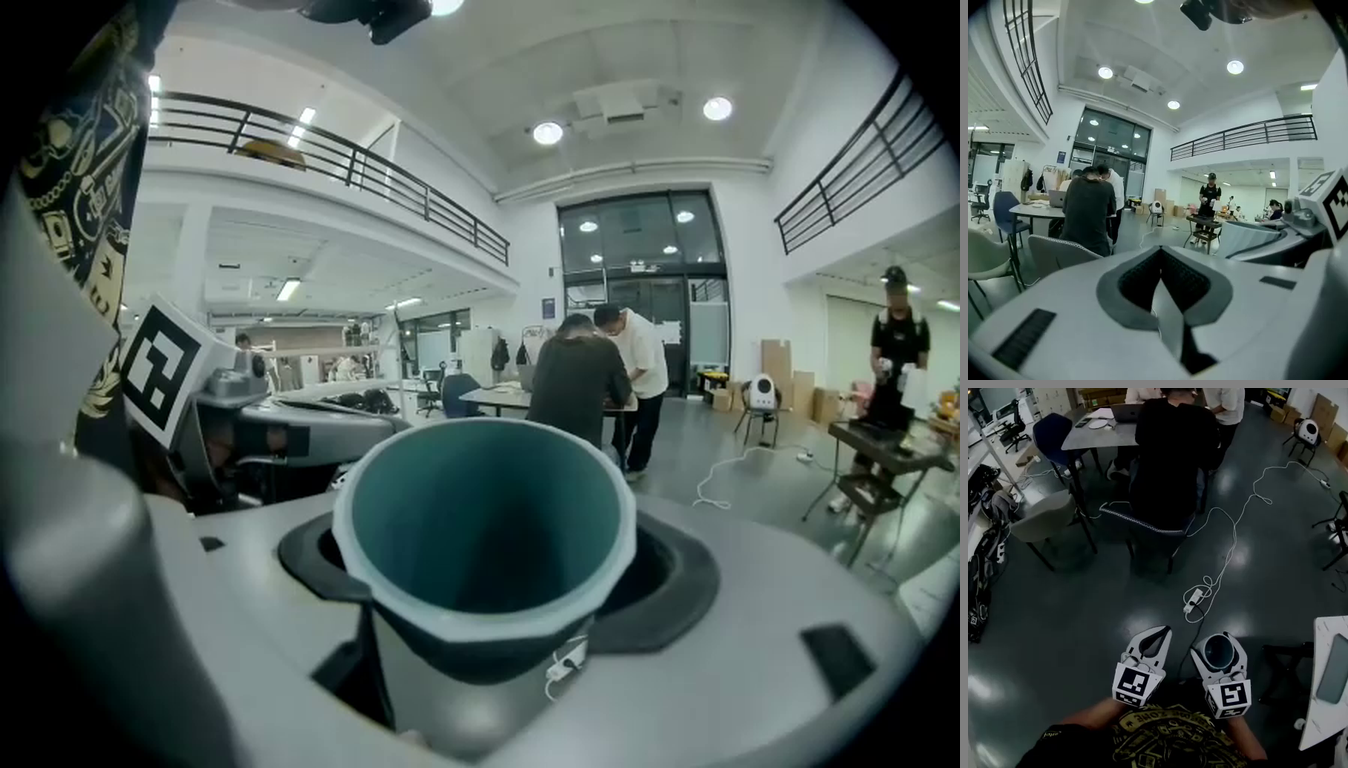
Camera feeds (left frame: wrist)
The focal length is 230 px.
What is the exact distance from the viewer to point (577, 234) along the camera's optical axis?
4414 millimetres

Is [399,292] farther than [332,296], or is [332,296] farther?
[399,292]

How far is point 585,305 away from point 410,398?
4525mm

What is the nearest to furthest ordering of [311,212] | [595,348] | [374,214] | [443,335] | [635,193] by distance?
[595,348]
[311,212]
[374,214]
[635,193]
[443,335]

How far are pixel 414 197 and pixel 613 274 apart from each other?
400.7cm

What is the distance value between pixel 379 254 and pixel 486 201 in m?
3.236

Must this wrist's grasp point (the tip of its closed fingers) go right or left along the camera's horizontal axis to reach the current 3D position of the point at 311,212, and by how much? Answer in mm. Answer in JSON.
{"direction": "left", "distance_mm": 1631}

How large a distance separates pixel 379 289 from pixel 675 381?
249.69 inches

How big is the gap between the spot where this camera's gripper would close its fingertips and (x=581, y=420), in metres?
0.924

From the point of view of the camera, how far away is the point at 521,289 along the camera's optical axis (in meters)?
5.019

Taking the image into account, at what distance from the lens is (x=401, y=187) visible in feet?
8.172

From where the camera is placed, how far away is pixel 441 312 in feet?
19.538

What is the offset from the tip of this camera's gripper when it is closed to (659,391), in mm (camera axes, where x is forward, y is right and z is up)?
(1245, 1201, -39)

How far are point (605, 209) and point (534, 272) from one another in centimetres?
218.8

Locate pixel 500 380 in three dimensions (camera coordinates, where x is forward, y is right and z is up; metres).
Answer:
(5.177, 0.299, -0.061)

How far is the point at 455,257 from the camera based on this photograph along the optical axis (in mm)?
3275

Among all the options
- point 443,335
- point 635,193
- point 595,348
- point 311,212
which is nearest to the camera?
point 595,348

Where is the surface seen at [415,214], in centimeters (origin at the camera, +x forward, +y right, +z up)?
(273.1, -100.8, 230.5)

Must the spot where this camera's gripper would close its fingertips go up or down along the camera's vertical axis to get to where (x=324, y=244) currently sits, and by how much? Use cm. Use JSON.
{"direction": "up", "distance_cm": 183.5}

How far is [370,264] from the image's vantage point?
319.5cm

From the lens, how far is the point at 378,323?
3.134 metres

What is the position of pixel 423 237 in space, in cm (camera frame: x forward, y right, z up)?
(269.8, -85.3, 187.8)

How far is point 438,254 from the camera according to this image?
117.33 inches

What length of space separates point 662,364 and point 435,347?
18.344 ft

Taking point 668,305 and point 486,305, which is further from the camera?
point 486,305

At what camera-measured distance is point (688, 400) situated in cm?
353.5

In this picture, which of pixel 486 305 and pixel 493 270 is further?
pixel 486 305
